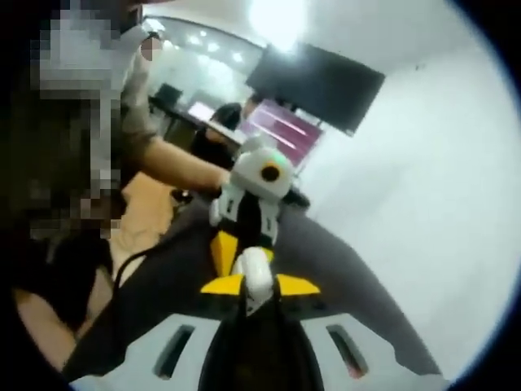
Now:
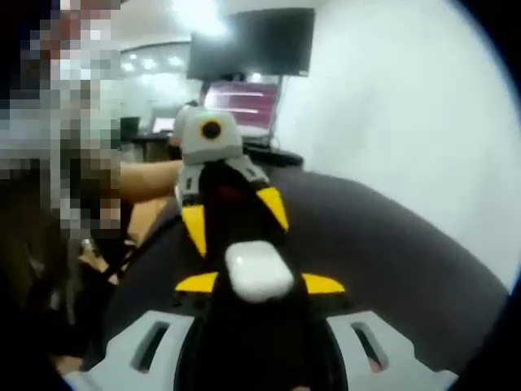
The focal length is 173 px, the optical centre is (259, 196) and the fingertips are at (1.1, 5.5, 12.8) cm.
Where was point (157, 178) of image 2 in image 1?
[190, 173]
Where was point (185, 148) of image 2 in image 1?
[239, 170]
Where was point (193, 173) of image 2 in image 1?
[235, 196]
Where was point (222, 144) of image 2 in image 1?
[271, 189]
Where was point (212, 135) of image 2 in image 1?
[269, 178]
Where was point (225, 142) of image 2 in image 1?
[275, 190]
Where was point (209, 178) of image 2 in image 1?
[243, 210]
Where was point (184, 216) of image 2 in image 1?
[220, 239]
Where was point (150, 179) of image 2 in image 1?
[182, 168]
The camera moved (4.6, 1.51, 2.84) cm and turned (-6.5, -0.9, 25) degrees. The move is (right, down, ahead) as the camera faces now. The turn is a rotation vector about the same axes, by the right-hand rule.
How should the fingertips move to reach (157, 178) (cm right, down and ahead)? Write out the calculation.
In image 1: (190, 173)
Lens distortion: too large to triangulate
Depth ≈ 26.6 cm
Right of the camera ≈ -18.1 cm
Down from the camera ≈ -3.2 cm
Offset = (right, down, depth) - fingertips = (-18.1, -3.2, 26.6) - (1.1, 5.5, 12.8) = (-19.2, -8.7, 13.8) cm
Would closing now pinch that exact spot? no
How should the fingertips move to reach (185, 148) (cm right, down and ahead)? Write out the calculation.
In image 1: (239, 170)
Lens distortion: too large to triangulate
Depth ≈ 18.6 cm
Right of the camera ≈ -8.9 cm
Down from the camera ≈ -5.7 cm
Offset = (right, down, depth) - fingertips = (-8.9, -5.7, 18.6) - (1.1, 5.5, 12.8) = (-10.0, -11.2, 5.8) cm
Would closing now pinch that exact spot? no
